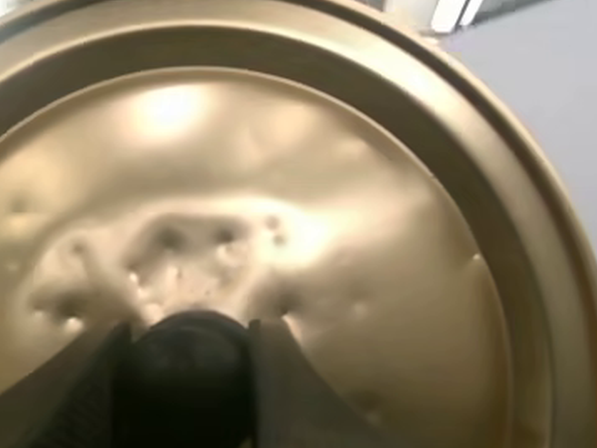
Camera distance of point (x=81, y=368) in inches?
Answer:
about 3.9 inches
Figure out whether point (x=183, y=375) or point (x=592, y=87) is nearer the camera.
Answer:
point (x=183, y=375)
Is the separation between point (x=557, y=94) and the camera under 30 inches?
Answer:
yes
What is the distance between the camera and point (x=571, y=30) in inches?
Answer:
about 18.0 inches
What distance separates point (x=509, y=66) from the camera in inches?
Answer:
about 17.9 inches
